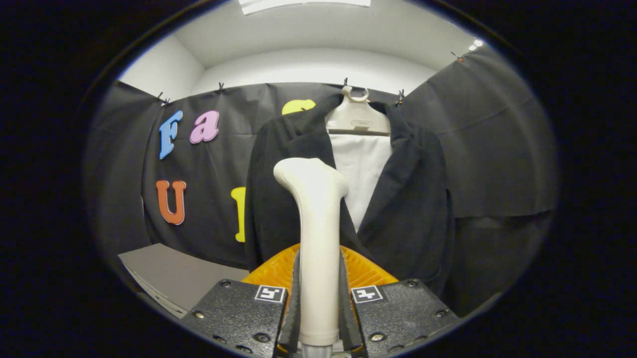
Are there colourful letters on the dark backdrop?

Yes, there are colourful letters on the dark backdrop.

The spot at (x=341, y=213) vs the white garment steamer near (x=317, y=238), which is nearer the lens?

white garment steamer near (x=317, y=238)

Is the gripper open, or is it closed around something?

The gripper is closed around a white, long-handled object.

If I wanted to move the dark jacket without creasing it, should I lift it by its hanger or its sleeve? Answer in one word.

Hanger

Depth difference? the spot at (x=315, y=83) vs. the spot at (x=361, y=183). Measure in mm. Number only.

496

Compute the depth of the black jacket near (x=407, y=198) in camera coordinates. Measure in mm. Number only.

245

